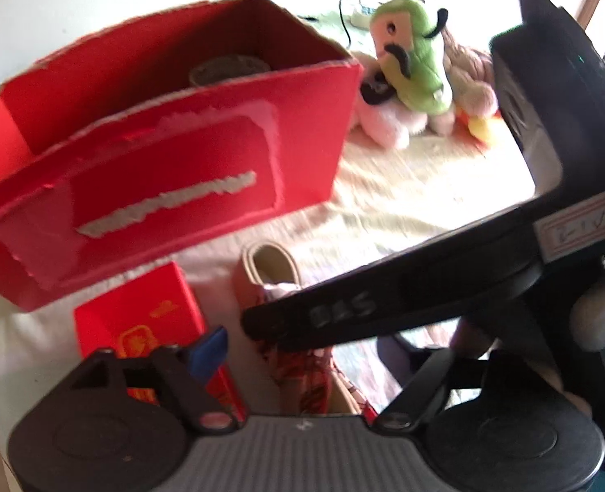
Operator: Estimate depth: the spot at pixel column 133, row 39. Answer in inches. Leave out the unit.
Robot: 8.4
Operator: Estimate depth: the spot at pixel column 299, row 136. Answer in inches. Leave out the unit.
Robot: 7.2
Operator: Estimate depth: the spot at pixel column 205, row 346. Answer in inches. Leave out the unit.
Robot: 4.6
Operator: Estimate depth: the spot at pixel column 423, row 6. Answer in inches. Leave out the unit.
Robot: 8.4
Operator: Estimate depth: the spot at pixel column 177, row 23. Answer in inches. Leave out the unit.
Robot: 8.8
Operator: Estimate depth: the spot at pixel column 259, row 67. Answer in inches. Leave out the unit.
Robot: 11.1
